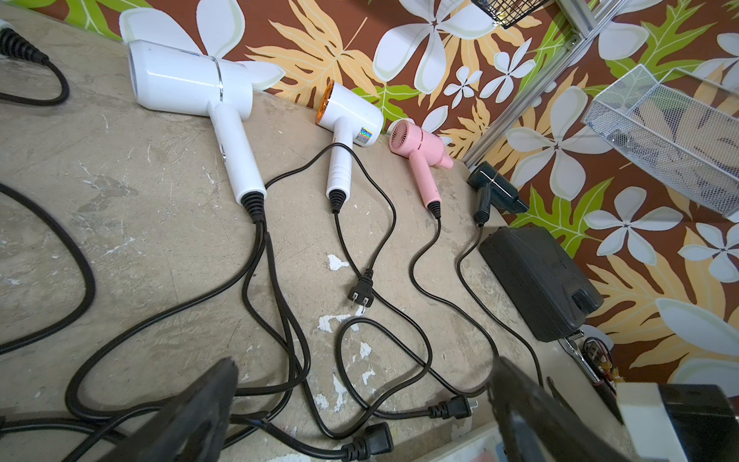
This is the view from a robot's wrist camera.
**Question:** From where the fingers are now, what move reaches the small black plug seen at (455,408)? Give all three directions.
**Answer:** right by 9.0 cm, down by 18.3 cm, forward by 9.4 cm

